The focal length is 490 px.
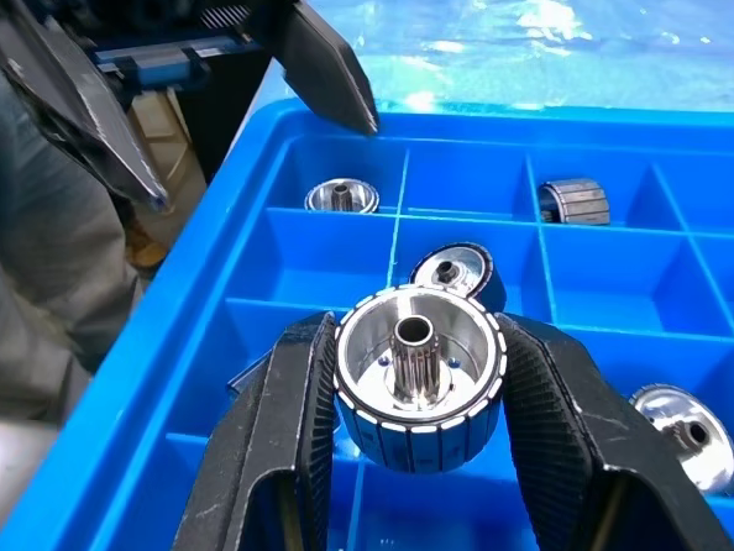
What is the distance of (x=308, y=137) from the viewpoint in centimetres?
20.6

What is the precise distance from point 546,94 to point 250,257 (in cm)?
24.8

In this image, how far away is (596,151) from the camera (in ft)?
0.646

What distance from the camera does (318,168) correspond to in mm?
212

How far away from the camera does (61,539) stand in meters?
0.089

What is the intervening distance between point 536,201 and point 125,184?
5.61 inches

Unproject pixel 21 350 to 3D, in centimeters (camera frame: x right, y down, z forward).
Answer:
(-42.0, 9.1, 56.8)

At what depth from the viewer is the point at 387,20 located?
0.429 m

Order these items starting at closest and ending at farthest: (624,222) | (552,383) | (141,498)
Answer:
(552,383) → (141,498) → (624,222)

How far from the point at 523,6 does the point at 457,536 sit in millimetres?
462

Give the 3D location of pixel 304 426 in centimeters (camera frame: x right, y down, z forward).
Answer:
(-0.9, 2.1, 6.5)

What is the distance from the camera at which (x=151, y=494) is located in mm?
109

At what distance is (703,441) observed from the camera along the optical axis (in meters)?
0.132

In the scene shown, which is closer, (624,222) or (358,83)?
(358,83)

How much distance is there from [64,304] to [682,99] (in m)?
0.777

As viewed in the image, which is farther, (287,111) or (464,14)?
(464,14)

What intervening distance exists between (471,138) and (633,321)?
3.73 inches

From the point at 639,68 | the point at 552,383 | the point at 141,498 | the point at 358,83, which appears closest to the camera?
the point at 552,383

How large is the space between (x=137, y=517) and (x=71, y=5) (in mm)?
133

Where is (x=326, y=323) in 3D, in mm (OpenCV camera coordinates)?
(-8, 9, 93)

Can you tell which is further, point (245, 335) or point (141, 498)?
point (245, 335)

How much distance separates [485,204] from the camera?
21.5 centimetres

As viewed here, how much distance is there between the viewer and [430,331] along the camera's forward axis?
85 millimetres
